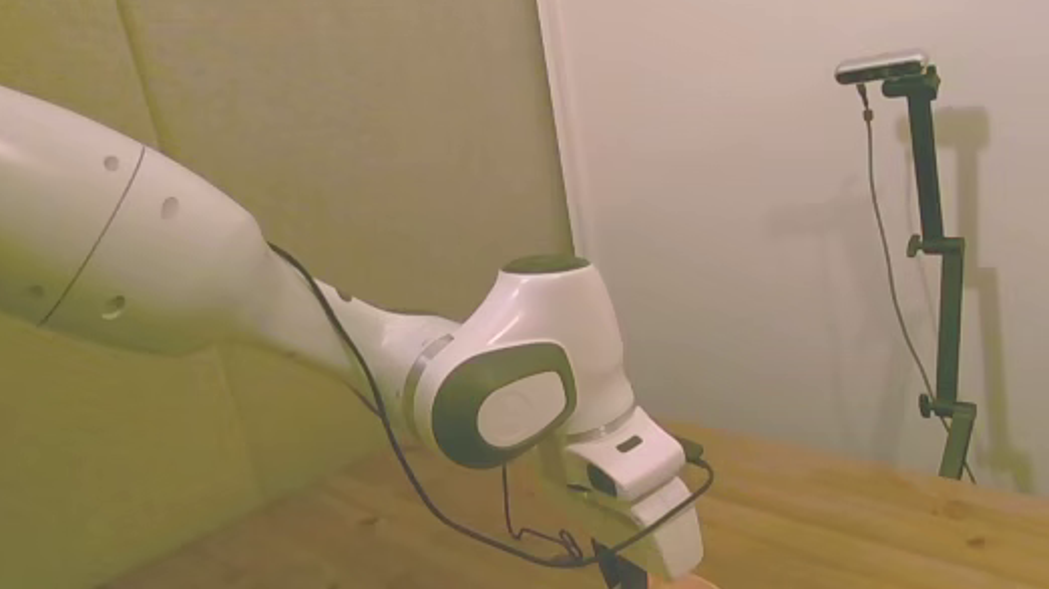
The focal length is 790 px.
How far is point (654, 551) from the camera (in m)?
0.606
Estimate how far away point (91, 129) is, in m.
0.398
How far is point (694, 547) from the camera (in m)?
0.609
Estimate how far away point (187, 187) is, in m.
0.420
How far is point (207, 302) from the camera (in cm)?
42.5
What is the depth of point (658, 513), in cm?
59.0
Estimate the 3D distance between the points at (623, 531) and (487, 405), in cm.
17.9
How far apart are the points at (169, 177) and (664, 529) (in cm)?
39.9
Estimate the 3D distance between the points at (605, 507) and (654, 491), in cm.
6.9
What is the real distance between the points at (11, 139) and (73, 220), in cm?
4.3
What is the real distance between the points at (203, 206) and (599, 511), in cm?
38.5
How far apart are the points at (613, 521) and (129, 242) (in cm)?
40.4
